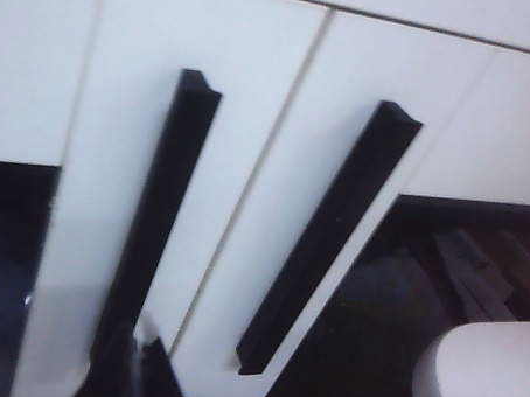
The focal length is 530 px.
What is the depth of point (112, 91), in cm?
15.9
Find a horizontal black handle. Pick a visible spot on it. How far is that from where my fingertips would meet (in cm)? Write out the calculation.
Where the fingertips would meet: at (135, 343), depth ≈ 9.5 cm
Horizontal black handle: at (391, 130), depth ≈ 17.7 cm
Forward = object depth - fingertip depth = 17.7 - 9.5 = 8.2 cm
Right of the fingertips ≈ 7.7 cm
Down from the fingertips ≈ -3.8 cm
Total distance = √(forward² + right² + down²) = √(8.2² + 7.7² + (-3.8)²) = 11.9 cm
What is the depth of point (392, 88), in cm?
18.7
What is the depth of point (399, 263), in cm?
25.3
